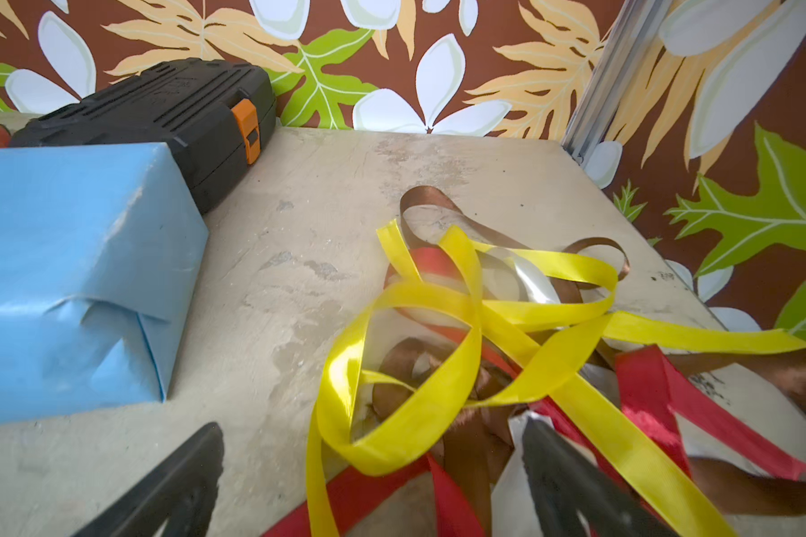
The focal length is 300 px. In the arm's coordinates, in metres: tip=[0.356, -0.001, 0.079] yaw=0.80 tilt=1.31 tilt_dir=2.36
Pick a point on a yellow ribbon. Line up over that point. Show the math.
Yellow ribbon: at (411, 430)
Going straight down, the gripper lands at: (367, 496)
Gap right in the picture: about 0.018 m
Gap up in the picture: about 0.015 m
Picture right, in the arm's axes = (cos(yaw), sin(yaw)) = (cos(0.80), sin(0.80)) = (0.697, 0.717)
Picture up, in the arm's axes = (-sin(yaw), cos(yaw)) = (-0.717, 0.697)
Move = gap right * picture right + gap up * picture up = 0.018 * (0.697, 0.717) + 0.015 * (-0.717, 0.697) = (0.002, 0.023) m
Goal = tip + move = (0.356, -0.001) + (0.002, 0.023) = (0.358, 0.022) m
Distance to move = sqrt(0.002^2 + 0.023^2) = 0.023 m
Lined up before the move (within 0.02 m)? 0.023 >= 0.02, so no
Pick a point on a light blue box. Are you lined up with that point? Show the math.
Light blue box: at (74, 234)
Going straight down, the gripper lands at: (367, 496)
Gap right in the picture: about -0.135 m
Gap up in the picture: about 0.072 m
Picture right, in the arm's axes = (cos(yaw), sin(yaw)) = (cos(0.80), sin(0.80)) = (0.697, 0.717)
Picture up, in the arm's axes = (-sin(yaw), cos(yaw)) = (-0.717, 0.697)
Move = gap right * picture right + gap up * picture up = -0.135 * (0.697, 0.717) + 0.072 * (-0.717, 0.697) = (-0.146, -0.047) m
Goal = tip + move = (0.356, -0.001) + (-0.146, -0.047) = (0.210, -0.048) m
Distance to move = sqrt((-0.146)^2 + (-0.047)^2) = 0.153 m
Lined up (within 0.02 m)? 0.153 >= 0.02, so no
